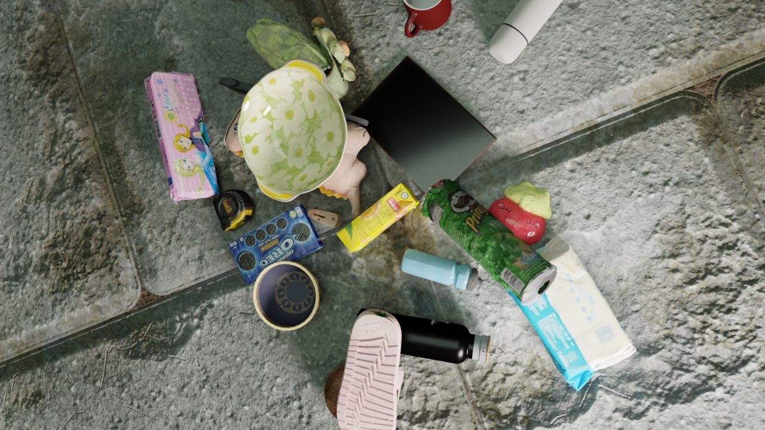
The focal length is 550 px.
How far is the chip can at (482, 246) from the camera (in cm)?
80.9
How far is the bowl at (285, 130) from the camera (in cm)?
85.6
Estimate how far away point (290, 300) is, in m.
0.89
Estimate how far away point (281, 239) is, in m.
0.93
